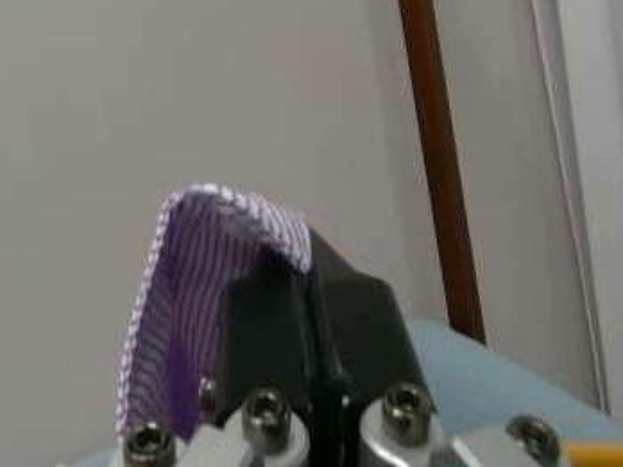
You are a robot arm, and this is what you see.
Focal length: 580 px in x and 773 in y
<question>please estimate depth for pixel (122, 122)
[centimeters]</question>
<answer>About 71.8 centimeters.</answer>
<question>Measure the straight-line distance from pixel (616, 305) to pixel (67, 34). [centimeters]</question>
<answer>About 102.1 centimeters.</answer>
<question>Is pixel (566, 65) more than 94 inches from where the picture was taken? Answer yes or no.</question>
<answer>No.</answer>
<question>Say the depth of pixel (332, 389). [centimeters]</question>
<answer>About 10.7 centimeters.</answer>
